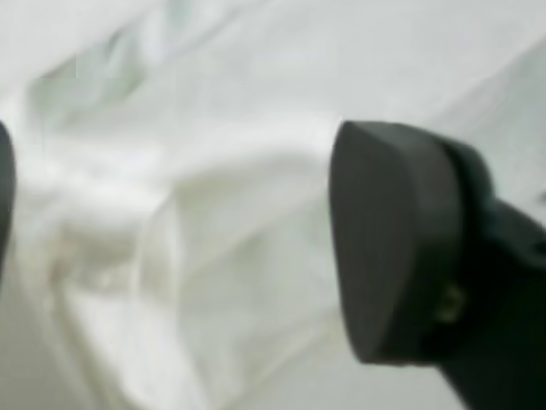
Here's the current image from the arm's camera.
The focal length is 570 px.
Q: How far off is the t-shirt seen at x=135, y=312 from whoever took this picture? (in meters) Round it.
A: 0.18
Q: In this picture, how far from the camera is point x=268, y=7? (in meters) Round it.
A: 0.17
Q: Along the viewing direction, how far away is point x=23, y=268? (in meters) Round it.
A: 0.17
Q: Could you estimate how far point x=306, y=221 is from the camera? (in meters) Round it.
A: 0.19
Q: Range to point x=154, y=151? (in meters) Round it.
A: 0.17
